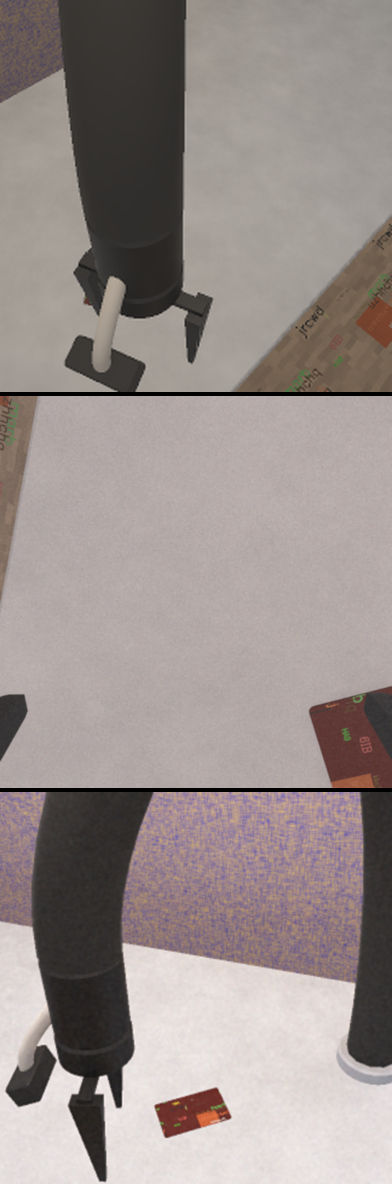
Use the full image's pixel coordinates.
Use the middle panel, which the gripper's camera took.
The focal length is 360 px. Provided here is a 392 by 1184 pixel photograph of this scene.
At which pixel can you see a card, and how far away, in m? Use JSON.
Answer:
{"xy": [351, 744], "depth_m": 0.170}

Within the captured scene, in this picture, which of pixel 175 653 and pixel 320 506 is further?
pixel 175 653

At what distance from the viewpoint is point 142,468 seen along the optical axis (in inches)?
5.36

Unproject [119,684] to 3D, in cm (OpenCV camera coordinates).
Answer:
(-3.6, 4.3, 16.8)

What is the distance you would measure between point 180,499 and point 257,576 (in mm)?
44

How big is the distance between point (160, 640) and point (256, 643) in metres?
0.042

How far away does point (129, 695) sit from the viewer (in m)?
0.170

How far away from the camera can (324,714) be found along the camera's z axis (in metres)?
0.166

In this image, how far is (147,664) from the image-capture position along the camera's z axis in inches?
6.44

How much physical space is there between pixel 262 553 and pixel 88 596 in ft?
0.248

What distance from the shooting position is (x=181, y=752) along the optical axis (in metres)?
0.179

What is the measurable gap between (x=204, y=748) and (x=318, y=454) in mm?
142

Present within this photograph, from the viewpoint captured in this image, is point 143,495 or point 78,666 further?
point 78,666

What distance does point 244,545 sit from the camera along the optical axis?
14.4 centimetres

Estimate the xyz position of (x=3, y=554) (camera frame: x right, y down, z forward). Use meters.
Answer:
(-0.511, -0.100, 0.952)

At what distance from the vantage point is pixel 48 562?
15.0 cm

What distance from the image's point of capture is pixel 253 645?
0.517 feet

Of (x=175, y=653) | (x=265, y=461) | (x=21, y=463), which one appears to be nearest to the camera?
(x=265, y=461)
